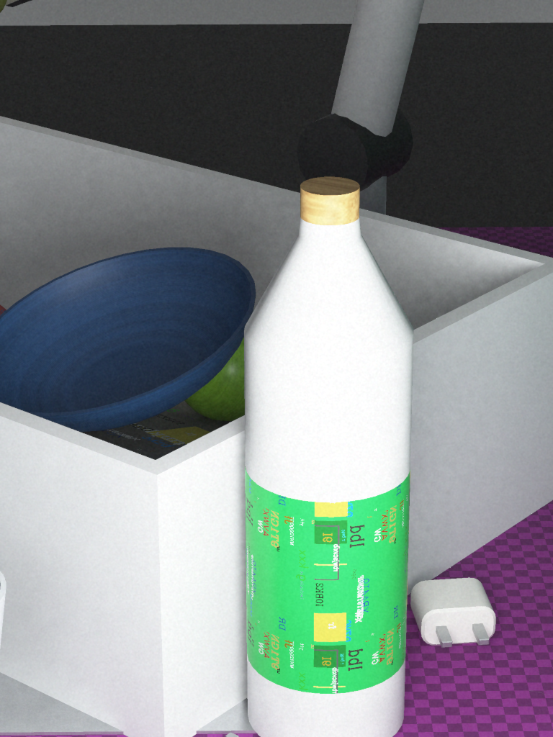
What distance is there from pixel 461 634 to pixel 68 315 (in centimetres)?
33.3

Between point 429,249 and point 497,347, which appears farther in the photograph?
point 429,249

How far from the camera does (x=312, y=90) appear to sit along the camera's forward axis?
5.134 meters

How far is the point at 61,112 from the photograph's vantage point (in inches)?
195.36

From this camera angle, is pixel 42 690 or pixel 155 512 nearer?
pixel 155 512

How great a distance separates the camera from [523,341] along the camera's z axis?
132.8 centimetres

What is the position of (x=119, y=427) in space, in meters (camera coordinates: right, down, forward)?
(-0.098, 0.037, 1.301)

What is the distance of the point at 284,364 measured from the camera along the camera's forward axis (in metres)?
1.045

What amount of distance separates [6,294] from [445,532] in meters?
0.539

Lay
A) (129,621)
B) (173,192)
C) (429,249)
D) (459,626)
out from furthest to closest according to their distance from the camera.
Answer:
(173,192), (429,249), (459,626), (129,621)

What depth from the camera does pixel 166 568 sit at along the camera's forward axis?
1094mm

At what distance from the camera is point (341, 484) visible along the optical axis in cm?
106.4

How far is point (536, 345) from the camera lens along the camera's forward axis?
1343 millimetres

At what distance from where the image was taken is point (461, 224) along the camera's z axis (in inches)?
166.22

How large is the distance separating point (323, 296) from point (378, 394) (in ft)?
0.188

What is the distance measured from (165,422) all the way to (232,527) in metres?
0.208

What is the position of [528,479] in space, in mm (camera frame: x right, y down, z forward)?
(167, 74, 1380)

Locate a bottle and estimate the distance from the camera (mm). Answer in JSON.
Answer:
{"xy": [327, 483], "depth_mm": 1064}
